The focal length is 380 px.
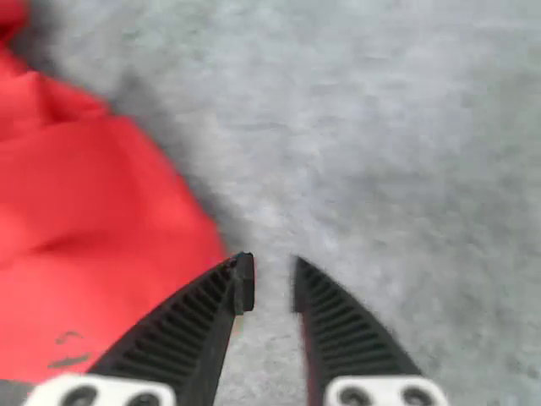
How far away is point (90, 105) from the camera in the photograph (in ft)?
0.54

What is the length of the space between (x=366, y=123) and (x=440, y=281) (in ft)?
0.32

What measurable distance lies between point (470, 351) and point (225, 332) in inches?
7.07

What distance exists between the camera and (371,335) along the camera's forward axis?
9.2cm

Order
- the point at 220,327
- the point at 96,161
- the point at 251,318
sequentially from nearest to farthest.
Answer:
1. the point at 220,327
2. the point at 96,161
3. the point at 251,318

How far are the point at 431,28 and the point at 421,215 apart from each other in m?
0.09

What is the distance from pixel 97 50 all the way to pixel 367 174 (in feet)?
0.45

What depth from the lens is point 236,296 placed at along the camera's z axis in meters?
0.12

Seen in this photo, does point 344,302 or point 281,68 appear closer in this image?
point 344,302

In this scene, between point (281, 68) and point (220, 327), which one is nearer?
point (220, 327)

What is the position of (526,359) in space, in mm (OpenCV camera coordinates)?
(148, 94, 228)

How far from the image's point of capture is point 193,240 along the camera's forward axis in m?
0.18

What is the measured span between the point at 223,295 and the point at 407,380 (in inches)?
2.16

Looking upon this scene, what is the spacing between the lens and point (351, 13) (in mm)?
170

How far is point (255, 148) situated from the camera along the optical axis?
184 mm

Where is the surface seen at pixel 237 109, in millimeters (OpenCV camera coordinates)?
(-20, -44, 179)

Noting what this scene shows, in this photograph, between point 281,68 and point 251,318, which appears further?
point 251,318

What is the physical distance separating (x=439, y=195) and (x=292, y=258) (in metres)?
0.08

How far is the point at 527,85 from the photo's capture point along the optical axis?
0.600ft

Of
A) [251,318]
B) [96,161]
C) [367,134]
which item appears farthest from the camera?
[251,318]

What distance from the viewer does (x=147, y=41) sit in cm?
16.9

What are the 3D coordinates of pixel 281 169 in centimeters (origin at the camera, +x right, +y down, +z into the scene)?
(0.1, -1.7, 18.8)

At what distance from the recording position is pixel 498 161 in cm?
19.3
